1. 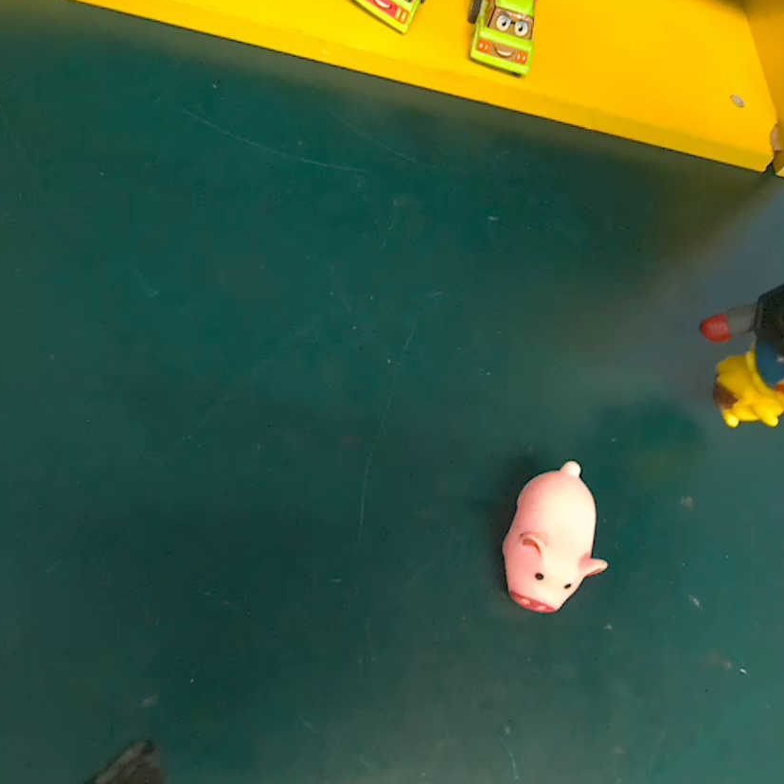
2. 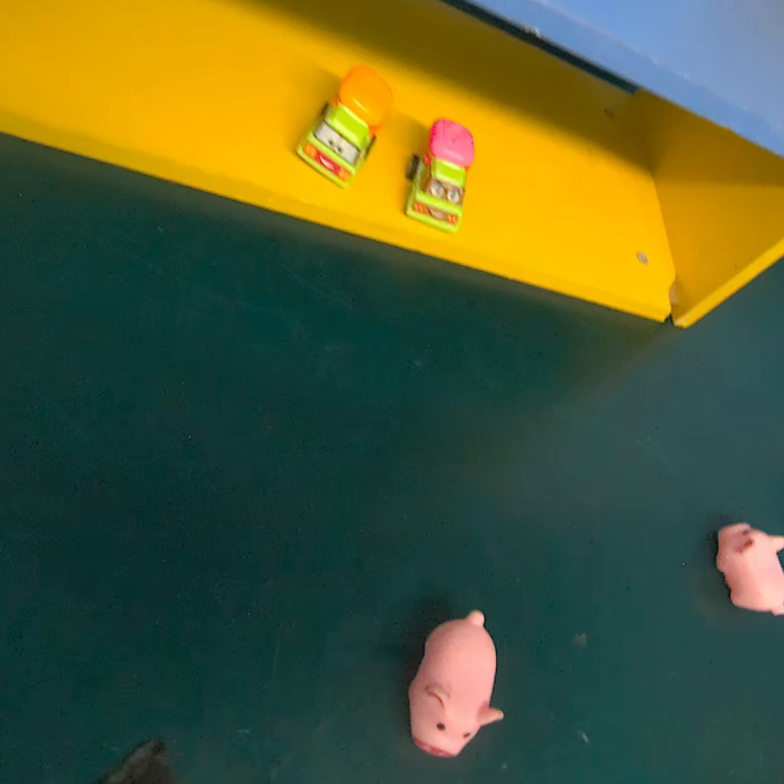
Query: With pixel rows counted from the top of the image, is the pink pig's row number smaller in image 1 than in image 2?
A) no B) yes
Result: B
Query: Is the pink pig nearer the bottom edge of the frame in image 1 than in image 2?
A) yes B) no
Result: B
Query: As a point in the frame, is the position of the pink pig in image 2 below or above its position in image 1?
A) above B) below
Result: B
